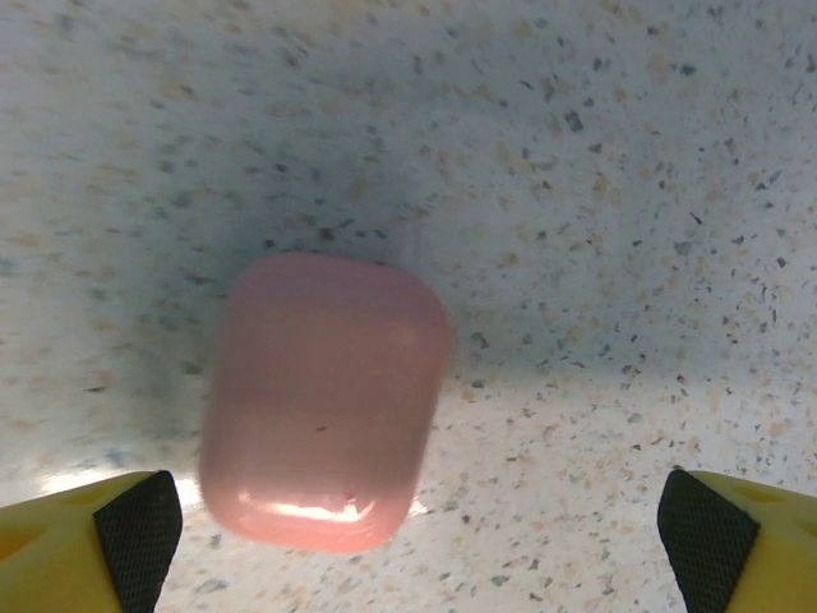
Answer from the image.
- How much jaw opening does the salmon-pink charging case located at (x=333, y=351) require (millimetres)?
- Something like 45 millimetres.
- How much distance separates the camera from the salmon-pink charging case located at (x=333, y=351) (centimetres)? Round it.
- It's 9 centimetres away.
